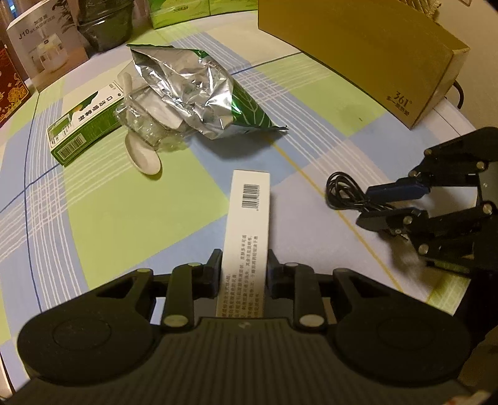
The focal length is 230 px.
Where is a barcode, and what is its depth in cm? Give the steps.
Location: (251, 197)
Edges: (249, 208), (252, 184)
Apparent size = √((252 − 249)² + (208 − 184)²) = 24 px
Real size ≈ 1.7 cm
Distance = focal length × real size ÷ apparent size = 230 × 1.7 ÷ 24 = 16.3 cm
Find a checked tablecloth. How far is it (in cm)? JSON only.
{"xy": [109, 202], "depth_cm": 19.7}
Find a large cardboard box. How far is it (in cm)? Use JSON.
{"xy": [358, 53], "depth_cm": 23.8}
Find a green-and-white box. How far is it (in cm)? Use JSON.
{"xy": [84, 125], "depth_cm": 20.8}
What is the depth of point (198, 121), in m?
0.187
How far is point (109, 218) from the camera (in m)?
0.190
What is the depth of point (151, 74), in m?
0.199
